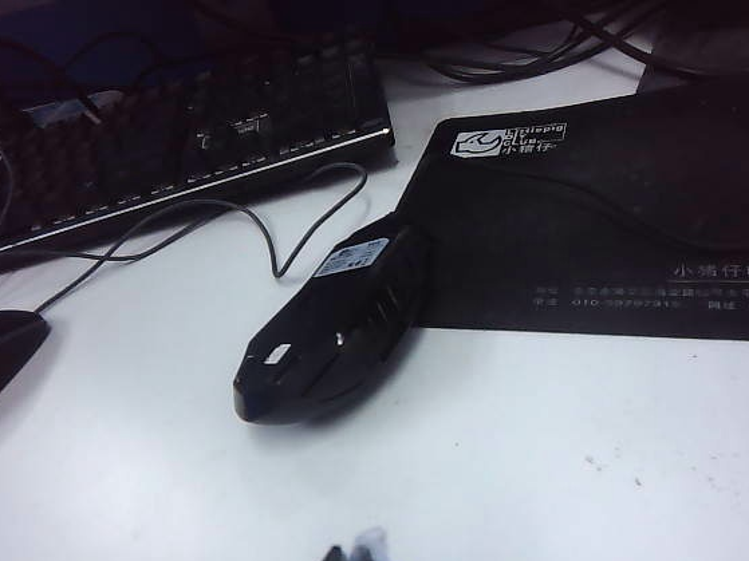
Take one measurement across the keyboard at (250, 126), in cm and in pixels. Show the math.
Actual span ≈ 27.2 cm
Edges: (14, 195), (381, 88)
Span in the image = √((381 − 14)² + (195 − 88)²) = 382 px
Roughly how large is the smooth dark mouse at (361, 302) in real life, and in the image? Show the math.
Actual span ≈ 10.8 cm
Edges: (256, 421), (422, 235)
Span in the image = √((422 − 256)² + (421 − 235)²) = 249 px
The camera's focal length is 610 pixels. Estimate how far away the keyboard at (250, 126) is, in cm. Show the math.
Distance = focal length × actual span / span in the image = 610 × 27.2 / 382 = 43.4 cm
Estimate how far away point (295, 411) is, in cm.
23.3
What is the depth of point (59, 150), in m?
0.459
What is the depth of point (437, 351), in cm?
28.0
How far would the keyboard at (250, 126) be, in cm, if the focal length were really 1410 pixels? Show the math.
Distance = focal length × actual span / span in the image = 1410 × 27.2 / 382 = 100.4 cm
